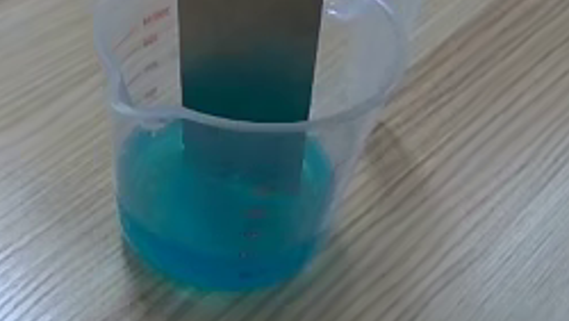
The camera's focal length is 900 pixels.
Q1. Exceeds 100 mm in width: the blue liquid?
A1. No.

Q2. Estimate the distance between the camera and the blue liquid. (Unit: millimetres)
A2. About 284 mm.

